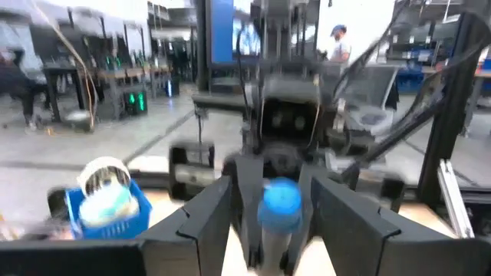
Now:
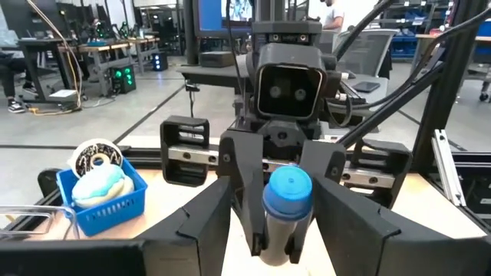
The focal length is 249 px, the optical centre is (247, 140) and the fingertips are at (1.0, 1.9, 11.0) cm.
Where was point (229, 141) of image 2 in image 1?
[233, 166]
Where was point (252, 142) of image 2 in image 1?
[253, 165]
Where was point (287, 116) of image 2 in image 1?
[287, 144]
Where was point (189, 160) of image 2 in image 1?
[194, 183]
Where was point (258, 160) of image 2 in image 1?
[258, 184]
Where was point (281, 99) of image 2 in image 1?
[284, 128]
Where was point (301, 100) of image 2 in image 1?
[302, 130]
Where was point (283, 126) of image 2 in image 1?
[283, 153]
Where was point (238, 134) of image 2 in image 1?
[240, 158]
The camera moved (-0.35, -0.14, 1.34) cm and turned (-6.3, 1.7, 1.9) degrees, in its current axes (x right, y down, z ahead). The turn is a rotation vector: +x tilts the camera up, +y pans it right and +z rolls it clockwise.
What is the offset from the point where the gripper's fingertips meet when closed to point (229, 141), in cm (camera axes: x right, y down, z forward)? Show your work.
Match in image 1: (233, 166)
Lens distortion: small
Corrected for the turn = (233, 166) rotated by (6.3, -1.7, -1.9) degrees = (226, 139)
Disparity in x = 226 - 229 = -3 px, too small to triangulate
Depth ≈ 17.3 cm
Right of the camera = (x - centre x) × depth / focal length = (229 - 247) × 17.3 / 249 = -1.3 cm
Down from the camera = (y - centre y) × depth / focal length = (141 - 140) × 17.3 / 249 = 0.1 cm
From the fingertips = (right, down, depth) - fingertips = (-1.3, 0.1, 17.3) - (1.0, 1.9, 11.0) = (-2.3, -1.8, 6.3) cm
Between the fingers? no
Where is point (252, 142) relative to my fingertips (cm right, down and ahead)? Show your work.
Match in image 1: (253, 165)
Lens distortion: small
Corrected for the turn = (253, 165) rotated by (6.3, -1.7, -1.9) degrees = (246, 137)
Disparity in x = 246 - 252 = -6 px, too small to triangulate
Depth ≈ 16.9 cm
Right of the camera = (x - centre x) × depth / focal length = (252 - 247) × 16.9 / 249 = 0.3 cm
Down from the camera = (y - centre y) × depth / focal length = (142 - 140) × 16.9 / 249 = 0.1 cm
From the fingertips = (right, down, depth) - fingertips = (0.3, 0.1, 16.9) - (1.0, 1.9, 11.0) = (-0.7, -1.8, 5.9) cm
Between the fingers? no
